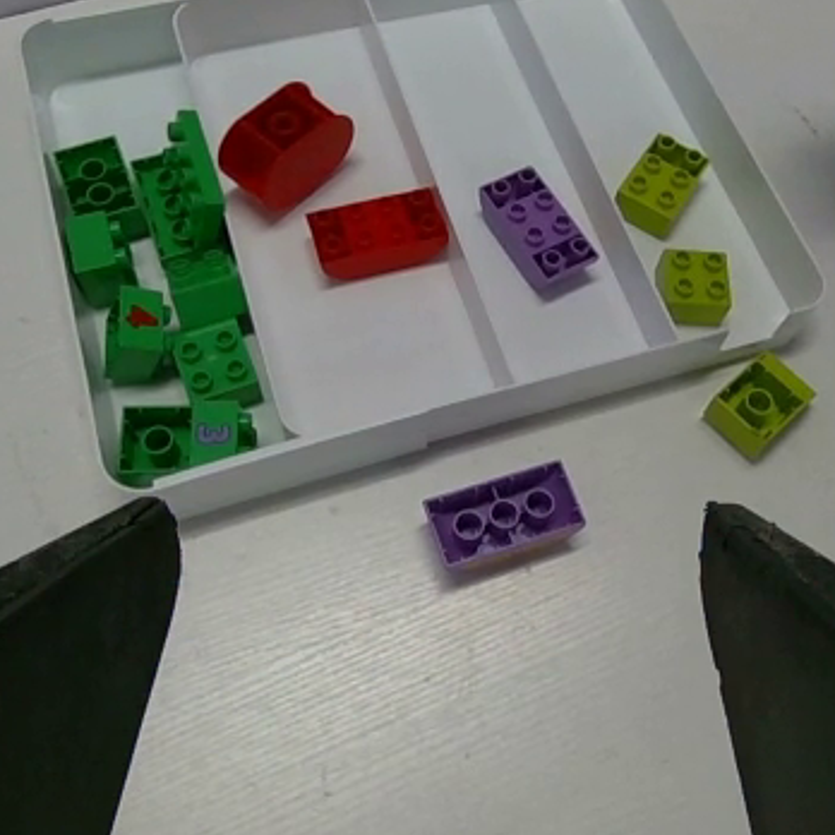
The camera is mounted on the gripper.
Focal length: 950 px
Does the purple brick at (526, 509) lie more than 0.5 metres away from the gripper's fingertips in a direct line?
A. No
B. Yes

A.

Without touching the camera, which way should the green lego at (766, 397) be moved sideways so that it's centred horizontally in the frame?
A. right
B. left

B.

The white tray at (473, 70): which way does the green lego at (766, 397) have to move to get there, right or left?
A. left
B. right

A.

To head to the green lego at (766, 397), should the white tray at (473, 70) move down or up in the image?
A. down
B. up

A.

